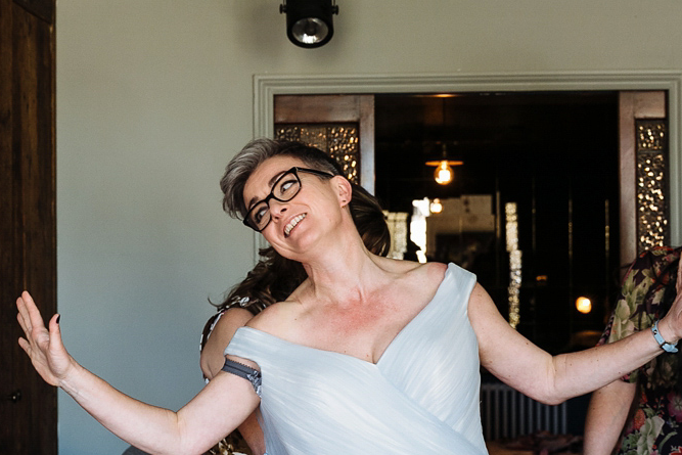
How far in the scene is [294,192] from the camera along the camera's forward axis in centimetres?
164

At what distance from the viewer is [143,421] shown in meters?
1.51

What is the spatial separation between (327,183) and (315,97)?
262 cm

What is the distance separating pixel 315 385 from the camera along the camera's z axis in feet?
4.94

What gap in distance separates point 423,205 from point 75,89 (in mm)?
3980

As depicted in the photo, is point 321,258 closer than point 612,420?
Yes

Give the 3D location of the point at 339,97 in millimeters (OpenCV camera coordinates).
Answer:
(-5, -536, 4263)

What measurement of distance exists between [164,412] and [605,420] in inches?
46.0

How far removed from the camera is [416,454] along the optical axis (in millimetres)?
1489

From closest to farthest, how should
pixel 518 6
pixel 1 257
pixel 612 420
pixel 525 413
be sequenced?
pixel 612 420 → pixel 1 257 → pixel 518 6 → pixel 525 413

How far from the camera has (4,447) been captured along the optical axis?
11.6 feet

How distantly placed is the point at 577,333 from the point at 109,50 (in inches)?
172

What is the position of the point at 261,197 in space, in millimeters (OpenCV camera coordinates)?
(-129, -48, 1655)

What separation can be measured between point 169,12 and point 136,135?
522 mm

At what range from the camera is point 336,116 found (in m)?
4.26

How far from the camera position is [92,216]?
418 cm

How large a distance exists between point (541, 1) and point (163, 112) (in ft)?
5.25

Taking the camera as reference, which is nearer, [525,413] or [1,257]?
[1,257]

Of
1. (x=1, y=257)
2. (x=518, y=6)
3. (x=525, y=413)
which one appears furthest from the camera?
(x=525, y=413)

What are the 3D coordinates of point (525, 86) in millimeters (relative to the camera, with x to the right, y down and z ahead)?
(744, -569, 4192)

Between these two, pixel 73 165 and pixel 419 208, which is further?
pixel 419 208

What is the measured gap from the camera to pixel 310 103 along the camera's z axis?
4.26 meters

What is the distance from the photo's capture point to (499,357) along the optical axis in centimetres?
170
